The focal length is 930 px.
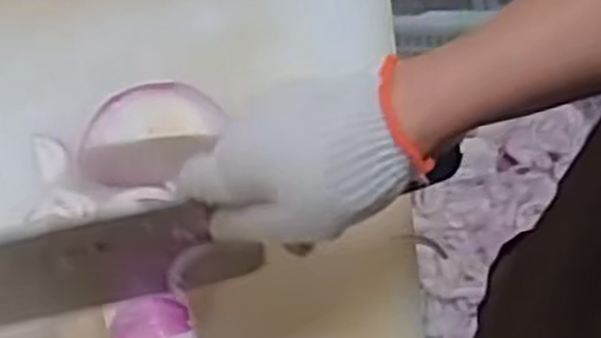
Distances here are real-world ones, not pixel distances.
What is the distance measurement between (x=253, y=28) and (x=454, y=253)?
0.446 meters

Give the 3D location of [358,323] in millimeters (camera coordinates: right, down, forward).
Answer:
(35, 94, 562)

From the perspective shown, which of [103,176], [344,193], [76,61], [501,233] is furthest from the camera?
[501,233]

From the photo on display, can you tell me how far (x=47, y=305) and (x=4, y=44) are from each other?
24.4 cm

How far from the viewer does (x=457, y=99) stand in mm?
430

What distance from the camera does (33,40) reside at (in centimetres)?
65.4

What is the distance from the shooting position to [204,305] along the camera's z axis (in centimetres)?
55.7

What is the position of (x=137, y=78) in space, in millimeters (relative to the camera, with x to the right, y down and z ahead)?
(-112, -62, 641)

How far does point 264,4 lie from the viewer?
26.29 inches

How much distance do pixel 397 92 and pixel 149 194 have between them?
0.213m

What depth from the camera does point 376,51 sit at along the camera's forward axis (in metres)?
0.623

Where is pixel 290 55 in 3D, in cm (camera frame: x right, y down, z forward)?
(-0.7, -7.6, 63.4)

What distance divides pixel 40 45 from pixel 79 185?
0.408ft

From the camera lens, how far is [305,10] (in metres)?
0.659

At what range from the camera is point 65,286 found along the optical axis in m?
0.477

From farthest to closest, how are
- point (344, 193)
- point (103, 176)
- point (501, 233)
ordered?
point (501, 233)
point (103, 176)
point (344, 193)

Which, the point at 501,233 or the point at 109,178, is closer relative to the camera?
the point at 109,178

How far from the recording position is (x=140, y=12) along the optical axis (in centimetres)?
66.8

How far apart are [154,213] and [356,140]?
0.345 ft

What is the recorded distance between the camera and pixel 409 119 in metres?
0.430

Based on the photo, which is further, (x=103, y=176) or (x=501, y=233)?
(x=501, y=233)

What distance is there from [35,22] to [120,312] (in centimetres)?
25.7

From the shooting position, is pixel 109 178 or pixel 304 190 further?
pixel 109 178
